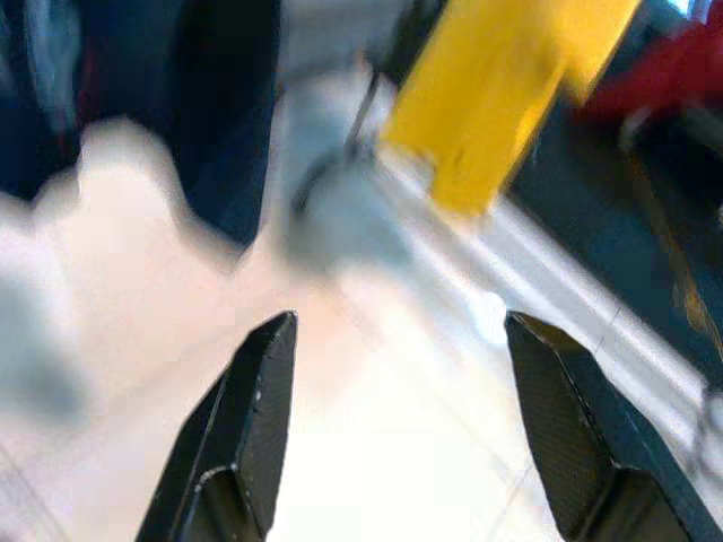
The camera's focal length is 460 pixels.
the surface at <706, 420> depth from viewpoint (cm): 96.7
the surface at <254, 290> depth from viewpoint (cm): 80.9
the surface at <533, 36> camera range (cm): 54.1
the surface at <655, 382> vs the surface at <465, 417> farther: surface at <655, 382>
real distance the surface at <465, 417> to the surface at <249, 386> (cm): 79.9
closer to viewer the surface at <249, 386> vs the surface at <705, 436>: surface at <249, 386>
Euclidean the surface at <533, 36>–the surface at <655, 382> (cm): 81.8
